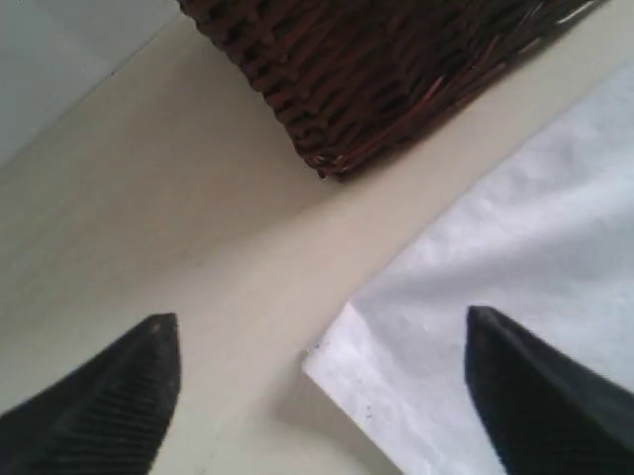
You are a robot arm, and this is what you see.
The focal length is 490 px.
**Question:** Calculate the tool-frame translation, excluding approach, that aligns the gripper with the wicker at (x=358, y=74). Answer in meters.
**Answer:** Right: 0.019 meters / up: 0.053 meters.

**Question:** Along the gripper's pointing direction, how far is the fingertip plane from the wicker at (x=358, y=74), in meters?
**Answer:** About 0.140 meters.

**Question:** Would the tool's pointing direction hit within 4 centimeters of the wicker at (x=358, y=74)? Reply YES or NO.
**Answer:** NO

